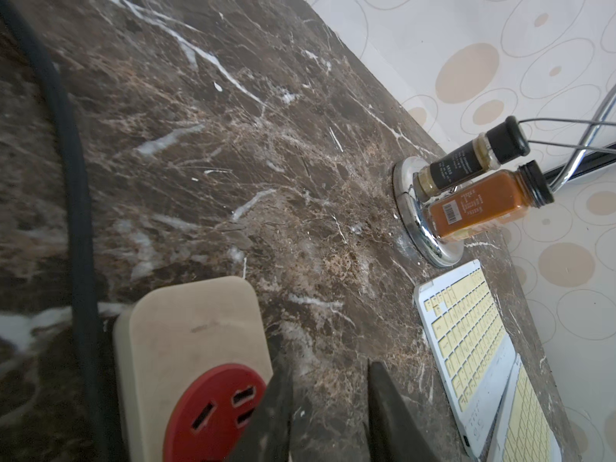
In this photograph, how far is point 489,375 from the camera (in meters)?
0.295

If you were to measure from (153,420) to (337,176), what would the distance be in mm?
201

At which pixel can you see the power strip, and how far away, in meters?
[193, 320], 0.097 meters

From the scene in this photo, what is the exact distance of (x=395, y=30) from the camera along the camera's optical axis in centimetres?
38.5

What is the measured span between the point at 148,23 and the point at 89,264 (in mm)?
142

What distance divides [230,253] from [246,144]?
75mm

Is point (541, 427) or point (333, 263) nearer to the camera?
point (333, 263)

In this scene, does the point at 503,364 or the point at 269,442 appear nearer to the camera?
the point at 269,442

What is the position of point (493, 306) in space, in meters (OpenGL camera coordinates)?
(0.300, -0.114, -0.395)

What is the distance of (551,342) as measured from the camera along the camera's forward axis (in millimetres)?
574

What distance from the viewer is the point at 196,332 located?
9.6 cm

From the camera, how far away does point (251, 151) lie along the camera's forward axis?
0.596ft

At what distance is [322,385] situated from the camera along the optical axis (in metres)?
0.154

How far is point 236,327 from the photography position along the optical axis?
10.5 centimetres

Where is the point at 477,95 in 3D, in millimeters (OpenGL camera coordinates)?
(328, 245, -473)

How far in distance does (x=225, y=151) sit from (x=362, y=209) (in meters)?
0.135

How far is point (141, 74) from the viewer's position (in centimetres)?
14.9

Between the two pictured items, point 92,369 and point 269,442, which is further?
point 92,369
